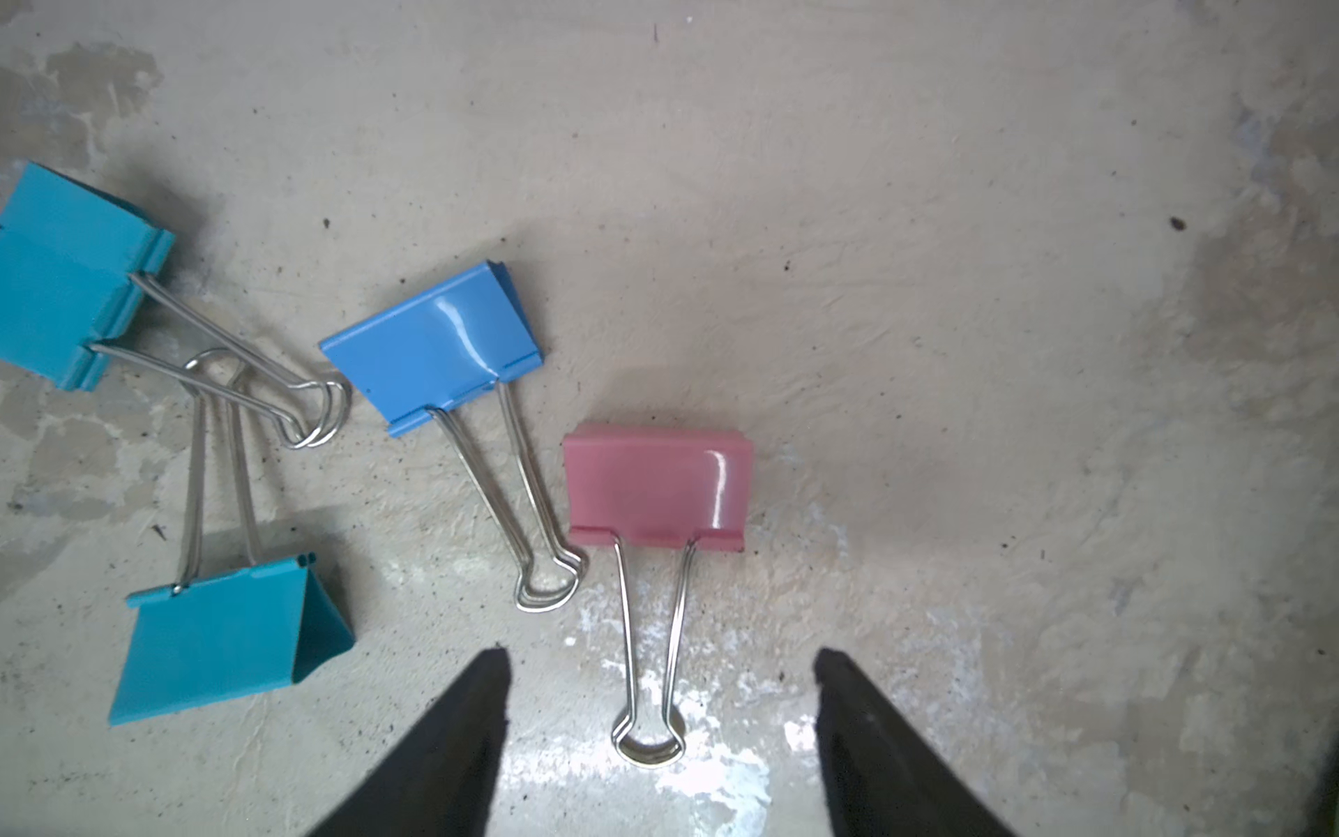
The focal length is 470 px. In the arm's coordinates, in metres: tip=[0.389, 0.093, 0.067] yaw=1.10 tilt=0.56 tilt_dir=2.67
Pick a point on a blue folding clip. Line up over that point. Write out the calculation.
Blue folding clip: at (448, 347)
Where the gripper would land: (664, 605)
Offset right in the image ≈ -0.063 m
Offset up in the image ≈ 0.073 m
Image right, in the arm's axes = (cos(yaw), sin(yaw)) = (cos(1.10), sin(1.10)) = (0.454, 0.891)
Image up, in the arm's axes = (-sin(yaw), cos(yaw)) = (-0.891, 0.454)
Move = offset right × image right + offset up × image up = -0.063 × (0.454, 0.891) + 0.073 × (-0.891, 0.454) = (-0.094, -0.023) m
Target = tip + move = (0.389, 0.093) + (-0.094, -0.023) = (0.295, 0.070) m
Distance to move = √((-0.094)² + (-0.023)²) = 0.097 m
Lined up before the move (within 0.02 m)? 0.097 ≥ 0.02, so no
